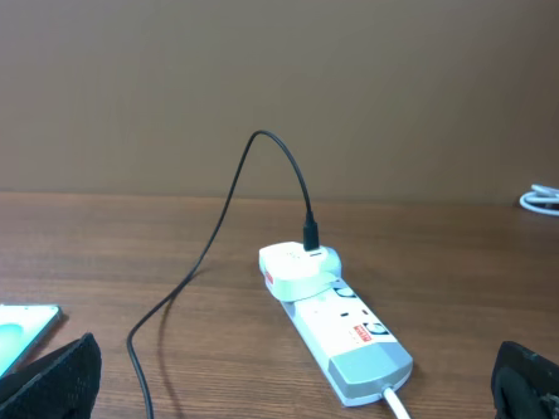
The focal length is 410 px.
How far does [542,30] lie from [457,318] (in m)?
0.397

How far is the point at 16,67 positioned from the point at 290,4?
1.323 ft

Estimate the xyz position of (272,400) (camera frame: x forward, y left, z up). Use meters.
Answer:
(0.306, 0.005, -0.144)

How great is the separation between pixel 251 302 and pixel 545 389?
1.158 feet

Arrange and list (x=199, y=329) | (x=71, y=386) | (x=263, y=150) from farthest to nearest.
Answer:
(x=263, y=150) > (x=199, y=329) > (x=71, y=386)

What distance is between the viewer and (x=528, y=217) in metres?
0.580

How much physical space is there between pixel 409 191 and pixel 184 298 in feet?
1.252

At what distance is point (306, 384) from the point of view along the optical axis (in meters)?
0.318

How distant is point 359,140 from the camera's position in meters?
0.599

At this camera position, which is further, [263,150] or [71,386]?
[263,150]

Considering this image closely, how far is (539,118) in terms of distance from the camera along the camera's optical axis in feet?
1.831

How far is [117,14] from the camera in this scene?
55.6cm

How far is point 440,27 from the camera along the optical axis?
1.712 feet

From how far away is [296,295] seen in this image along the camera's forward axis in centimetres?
36.8

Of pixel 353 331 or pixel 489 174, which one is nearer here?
pixel 353 331

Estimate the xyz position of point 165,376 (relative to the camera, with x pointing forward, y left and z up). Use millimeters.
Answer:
(329, 91, -134)

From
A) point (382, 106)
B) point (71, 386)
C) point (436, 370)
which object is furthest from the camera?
point (382, 106)

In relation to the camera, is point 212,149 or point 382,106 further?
point 212,149

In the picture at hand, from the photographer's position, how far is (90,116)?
2.045 feet

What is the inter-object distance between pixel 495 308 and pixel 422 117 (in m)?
0.292

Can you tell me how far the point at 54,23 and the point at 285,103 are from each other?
1.093 ft

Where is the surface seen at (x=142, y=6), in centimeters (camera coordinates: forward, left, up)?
(54.8, 18.1, 26.9)

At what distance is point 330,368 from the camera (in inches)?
12.24
